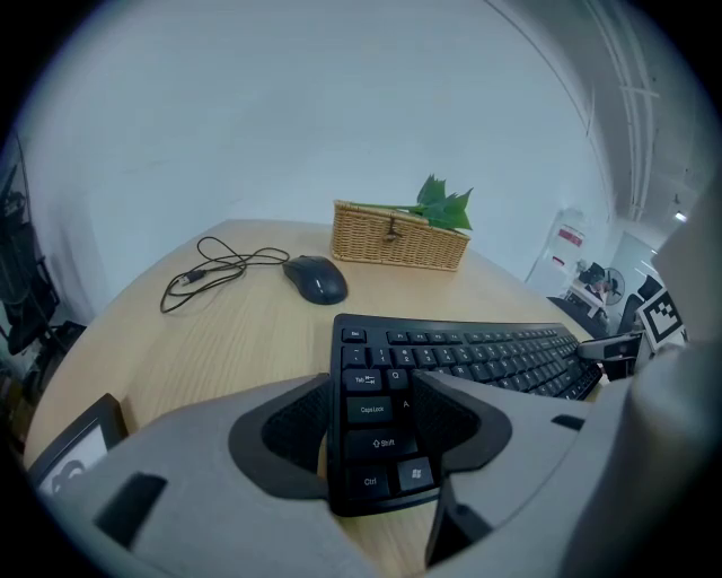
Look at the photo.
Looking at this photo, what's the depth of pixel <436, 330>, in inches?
5.5 inches

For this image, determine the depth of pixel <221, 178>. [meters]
0.379 meters

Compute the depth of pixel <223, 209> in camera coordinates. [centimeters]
43.0 centimeters

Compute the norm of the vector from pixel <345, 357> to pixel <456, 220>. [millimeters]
366 millimeters

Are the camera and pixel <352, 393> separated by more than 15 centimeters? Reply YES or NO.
NO

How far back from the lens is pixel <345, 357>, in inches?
4.6 inches

